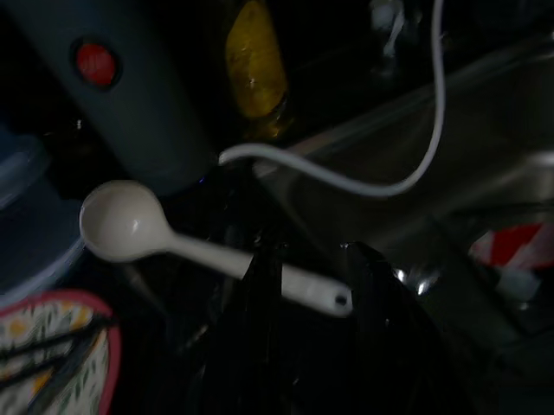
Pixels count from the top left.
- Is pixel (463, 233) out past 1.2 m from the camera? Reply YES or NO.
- NO
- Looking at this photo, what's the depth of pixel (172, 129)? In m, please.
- 0.374 m
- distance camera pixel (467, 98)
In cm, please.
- 49.6 cm
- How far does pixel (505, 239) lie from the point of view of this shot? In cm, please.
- 46.4 cm
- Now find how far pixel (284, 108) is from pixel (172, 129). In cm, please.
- 16.2 cm
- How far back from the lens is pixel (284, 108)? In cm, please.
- 47.0 cm
